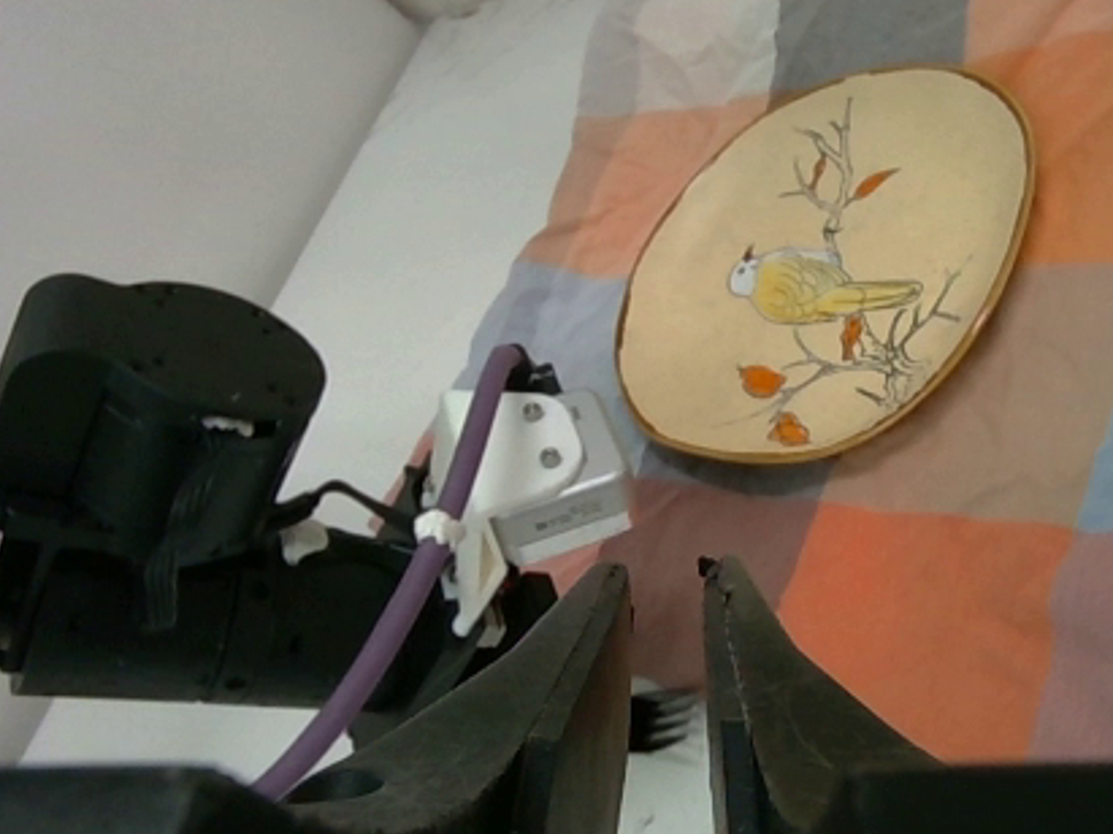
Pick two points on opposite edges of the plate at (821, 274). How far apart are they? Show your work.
Physical span ≈ 19.4 cm
Opposite edges: (686, 451), (973, 77)
Apparent span = √((973 - 686)² + (451 - 77)²) = 471 px
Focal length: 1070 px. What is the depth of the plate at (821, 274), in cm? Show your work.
Distance from the camera = focal length · physical span / apparent span = 1070 · 19.4 / 471 = 44.1 cm
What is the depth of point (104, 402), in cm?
25.3
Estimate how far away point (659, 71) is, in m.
0.572
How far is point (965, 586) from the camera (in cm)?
34.6
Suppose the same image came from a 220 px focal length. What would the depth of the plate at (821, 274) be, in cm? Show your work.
Distance from the camera = focal length · physical span / apparent span = 220 · 19.4 / 471 = 9.1 cm
